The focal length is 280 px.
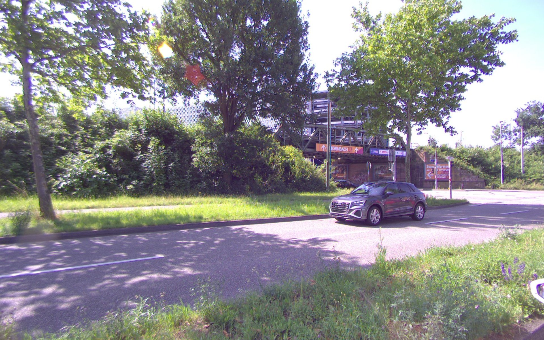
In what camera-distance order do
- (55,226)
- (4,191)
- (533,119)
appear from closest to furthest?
(55,226) → (4,191) → (533,119)

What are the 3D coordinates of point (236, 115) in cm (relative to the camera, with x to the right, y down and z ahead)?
(-318, -468, 2383)

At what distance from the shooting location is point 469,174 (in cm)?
4485

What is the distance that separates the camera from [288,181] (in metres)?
25.4

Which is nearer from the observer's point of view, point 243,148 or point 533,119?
point 243,148

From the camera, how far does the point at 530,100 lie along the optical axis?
198ft

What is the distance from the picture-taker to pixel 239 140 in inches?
900

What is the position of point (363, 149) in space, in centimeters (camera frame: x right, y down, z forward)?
(1390, -334, 4335)

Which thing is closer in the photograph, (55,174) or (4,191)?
(4,191)

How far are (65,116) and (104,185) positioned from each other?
9.12 meters

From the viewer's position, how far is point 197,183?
69.9 ft

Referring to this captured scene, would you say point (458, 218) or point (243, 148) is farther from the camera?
point (243, 148)

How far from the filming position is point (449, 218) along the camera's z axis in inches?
424

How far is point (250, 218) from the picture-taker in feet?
32.5

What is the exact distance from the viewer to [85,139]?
69.4 feet

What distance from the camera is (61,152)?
20.1m

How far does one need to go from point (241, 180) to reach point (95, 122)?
12778 millimetres

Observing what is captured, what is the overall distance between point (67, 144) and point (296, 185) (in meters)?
18.4

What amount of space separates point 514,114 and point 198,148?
74.4 meters

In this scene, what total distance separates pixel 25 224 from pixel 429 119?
22565 mm

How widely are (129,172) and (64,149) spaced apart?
5.08 metres

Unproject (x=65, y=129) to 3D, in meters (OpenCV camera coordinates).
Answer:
(-16.20, -3.18, 21.64)

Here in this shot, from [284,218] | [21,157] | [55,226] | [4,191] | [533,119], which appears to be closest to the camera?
[55,226]
